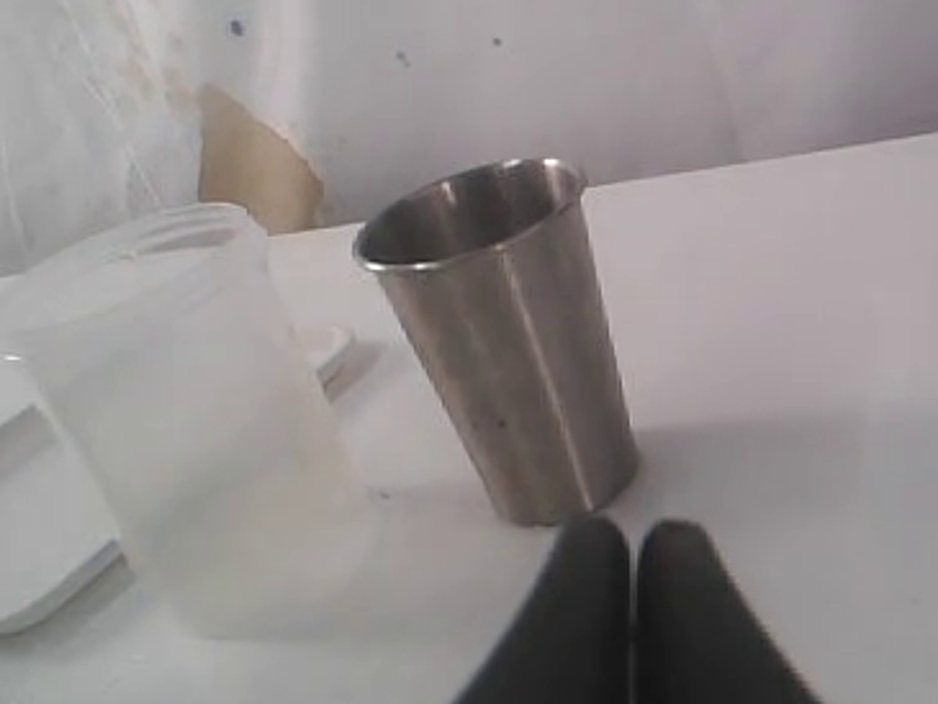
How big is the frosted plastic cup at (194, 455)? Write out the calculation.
Physical size ≈ 15.5 cm
Edge pixels: (107, 231), (257, 617)
Apparent size = √((257 - 107)² + (617 - 231)²) = 414 px
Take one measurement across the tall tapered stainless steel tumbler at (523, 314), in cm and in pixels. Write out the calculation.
Physical size ≈ 13.7 cm
Edge pixels: (450, 181), (621, 492)
Apparent size = √((621 - 450)² + (492 - 181)²) = 355 px
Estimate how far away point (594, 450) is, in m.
0.476
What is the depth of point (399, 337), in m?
0.685
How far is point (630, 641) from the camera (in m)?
0.096
